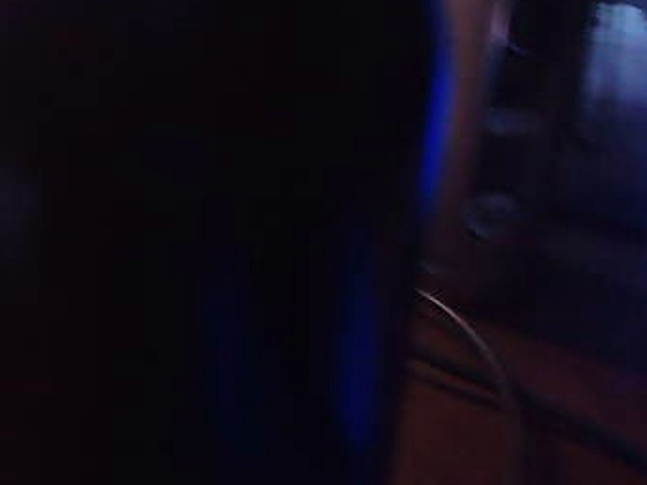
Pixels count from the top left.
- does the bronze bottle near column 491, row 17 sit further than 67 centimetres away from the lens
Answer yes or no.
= no
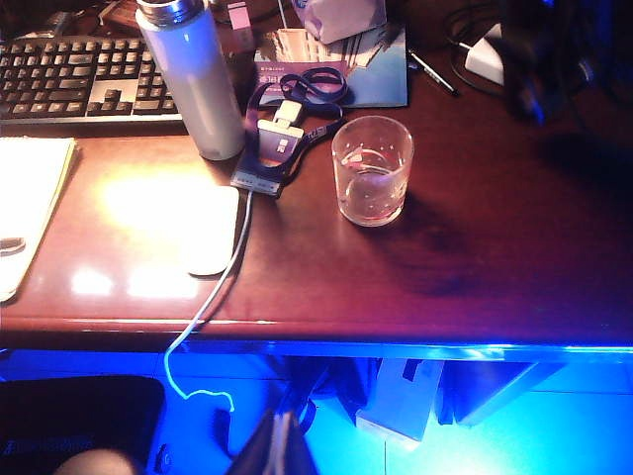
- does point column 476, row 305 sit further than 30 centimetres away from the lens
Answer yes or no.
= yes
